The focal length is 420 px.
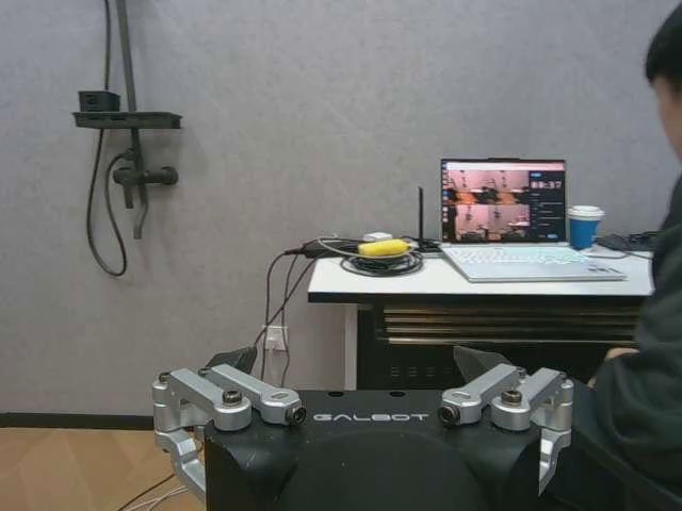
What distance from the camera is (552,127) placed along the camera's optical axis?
4.014 feet

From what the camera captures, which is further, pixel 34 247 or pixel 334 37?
pixel 34 247

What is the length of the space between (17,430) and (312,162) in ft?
4.833

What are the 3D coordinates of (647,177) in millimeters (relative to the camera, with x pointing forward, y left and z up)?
(1246, -940, 243)

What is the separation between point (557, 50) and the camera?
1173 mm

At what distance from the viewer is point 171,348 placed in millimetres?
1450

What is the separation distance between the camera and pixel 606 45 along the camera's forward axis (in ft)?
3.819

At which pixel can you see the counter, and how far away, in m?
(480, 282), 0.875 m

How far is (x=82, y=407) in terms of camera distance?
5.000ft

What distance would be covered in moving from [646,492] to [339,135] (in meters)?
1.083

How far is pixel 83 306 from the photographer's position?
1424 millimetres

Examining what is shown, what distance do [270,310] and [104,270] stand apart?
569 millimetres

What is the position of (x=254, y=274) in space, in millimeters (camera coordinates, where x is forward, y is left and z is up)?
(1371, 268, -53)

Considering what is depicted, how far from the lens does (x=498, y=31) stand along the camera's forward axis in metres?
1.167

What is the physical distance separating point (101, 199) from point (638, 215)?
1.687 metres

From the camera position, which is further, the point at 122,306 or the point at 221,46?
the point at 122,306

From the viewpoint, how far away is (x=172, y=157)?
1.289 metres
